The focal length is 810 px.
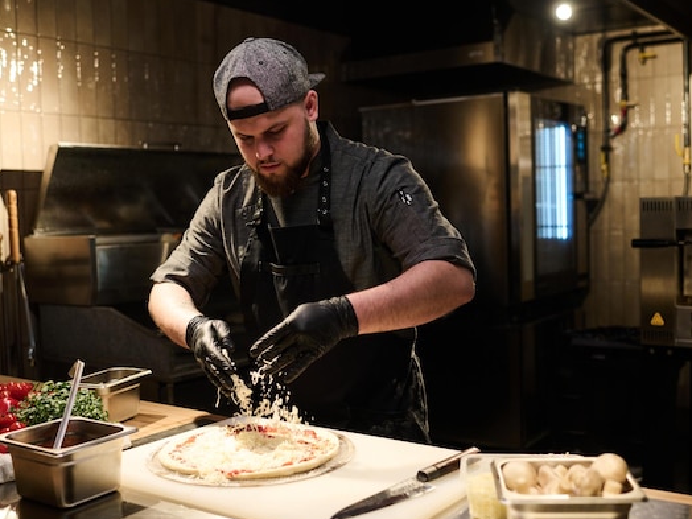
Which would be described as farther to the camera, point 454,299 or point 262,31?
point 262,31

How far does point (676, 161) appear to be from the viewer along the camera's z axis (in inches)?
196

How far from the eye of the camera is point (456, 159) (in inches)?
183

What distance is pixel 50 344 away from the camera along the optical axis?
3.91m

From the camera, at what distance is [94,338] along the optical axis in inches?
145

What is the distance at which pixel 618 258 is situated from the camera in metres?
5.23

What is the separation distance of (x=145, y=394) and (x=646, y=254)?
92.1 inches

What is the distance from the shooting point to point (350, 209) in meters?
2.16

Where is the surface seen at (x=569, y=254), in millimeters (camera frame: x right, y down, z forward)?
(1388, -33, 5023)

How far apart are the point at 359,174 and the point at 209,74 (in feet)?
9.69

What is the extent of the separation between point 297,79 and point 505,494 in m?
1.28

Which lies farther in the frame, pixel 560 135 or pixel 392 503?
pixel 560 135

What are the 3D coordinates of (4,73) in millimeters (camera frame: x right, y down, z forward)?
(-1583, -864, 3816)

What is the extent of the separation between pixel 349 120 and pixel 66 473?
4.43 metres

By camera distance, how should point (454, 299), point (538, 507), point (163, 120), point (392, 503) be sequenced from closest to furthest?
point (538, 507)
point (392, 503)
point (454, 299)
point (163, 120)

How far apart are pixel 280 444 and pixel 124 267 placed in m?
2.26

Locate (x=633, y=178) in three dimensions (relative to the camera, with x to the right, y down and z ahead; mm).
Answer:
(1819, -510, 5125)

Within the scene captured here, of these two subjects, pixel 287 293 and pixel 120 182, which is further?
pixel 120 182

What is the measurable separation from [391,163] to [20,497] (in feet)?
3.91

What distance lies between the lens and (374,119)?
5.04 meters

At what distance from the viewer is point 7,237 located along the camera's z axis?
3.85 m

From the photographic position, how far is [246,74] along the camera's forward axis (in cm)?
200

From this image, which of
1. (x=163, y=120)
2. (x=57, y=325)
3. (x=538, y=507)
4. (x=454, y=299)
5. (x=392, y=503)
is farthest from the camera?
(x=163, y=120)
